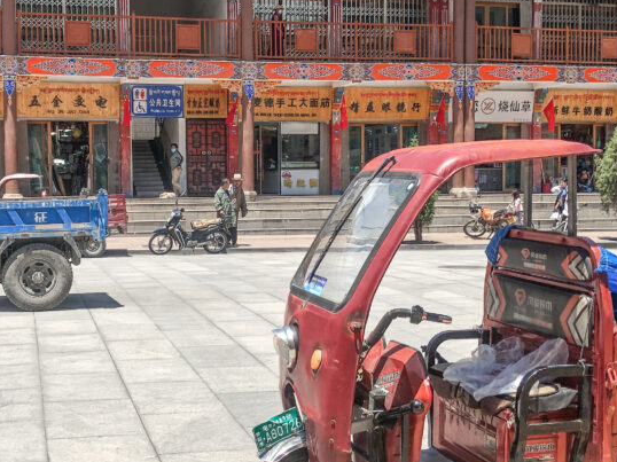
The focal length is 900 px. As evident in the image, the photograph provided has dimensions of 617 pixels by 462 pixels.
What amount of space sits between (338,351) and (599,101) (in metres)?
27.5

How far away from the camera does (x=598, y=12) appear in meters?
29.6

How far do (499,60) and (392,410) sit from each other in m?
24.9

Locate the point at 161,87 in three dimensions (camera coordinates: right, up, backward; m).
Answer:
(-4.09, 3.97, -24.87)

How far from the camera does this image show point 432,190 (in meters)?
3.90

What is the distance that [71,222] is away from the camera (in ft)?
36.2

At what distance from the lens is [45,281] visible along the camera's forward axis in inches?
429

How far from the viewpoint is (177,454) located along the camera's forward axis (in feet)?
18.2

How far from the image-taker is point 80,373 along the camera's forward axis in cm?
762

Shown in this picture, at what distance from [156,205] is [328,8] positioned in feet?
27.2

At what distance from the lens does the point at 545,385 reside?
4.27 metres

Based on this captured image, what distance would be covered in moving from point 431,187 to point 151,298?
28.5 ft

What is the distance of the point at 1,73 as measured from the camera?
2252cm

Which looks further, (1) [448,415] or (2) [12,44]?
(2) [12,44]

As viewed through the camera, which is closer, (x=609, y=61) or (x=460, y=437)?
(x=460, y=437)

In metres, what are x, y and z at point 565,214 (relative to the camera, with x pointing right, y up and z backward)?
(1.36, 0.08, -4.92)

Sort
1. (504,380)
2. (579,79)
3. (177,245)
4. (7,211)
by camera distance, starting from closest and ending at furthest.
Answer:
1. (504,380)
2. (7,211)
3. (177,245)
4. (579,79)

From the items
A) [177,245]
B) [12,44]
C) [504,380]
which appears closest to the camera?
[504,380]

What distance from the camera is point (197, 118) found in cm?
2616

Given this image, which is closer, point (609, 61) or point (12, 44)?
point (12, 44)

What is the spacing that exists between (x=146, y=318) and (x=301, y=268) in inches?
242

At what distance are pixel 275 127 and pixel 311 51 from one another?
279cm

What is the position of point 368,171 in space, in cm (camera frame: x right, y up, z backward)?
(29, 29, -445)
